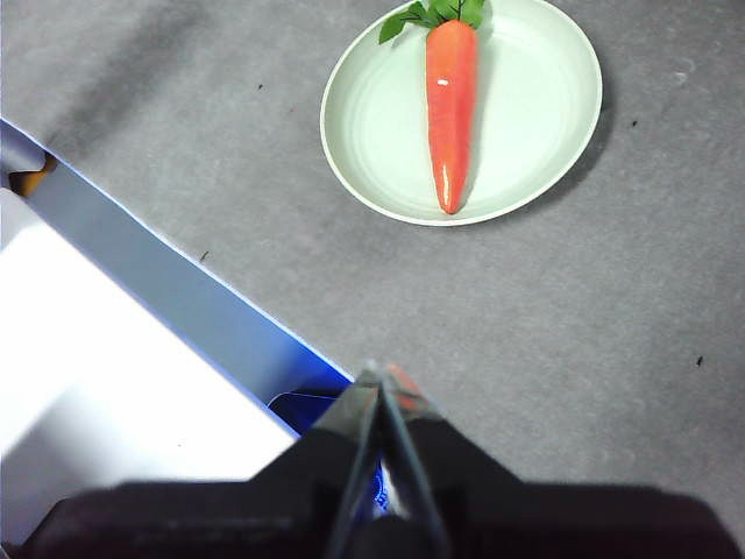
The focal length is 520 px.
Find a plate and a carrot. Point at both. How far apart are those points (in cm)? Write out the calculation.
Plate: at (529, 115), depth ≈ 38.0 cm
Carrot: at (449, 111), depth ≈ 36.3 cm
Gap across the image ≈ 5.9 cm
Depth gap = 38.0 - 36.3 = 1.7 cm
Distance = √(gap across the image² + depth gap²) = √(5.9² + 1.7²) = 6.1 cm
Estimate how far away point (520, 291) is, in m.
0.344
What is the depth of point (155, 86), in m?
0.485
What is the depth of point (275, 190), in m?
0.417
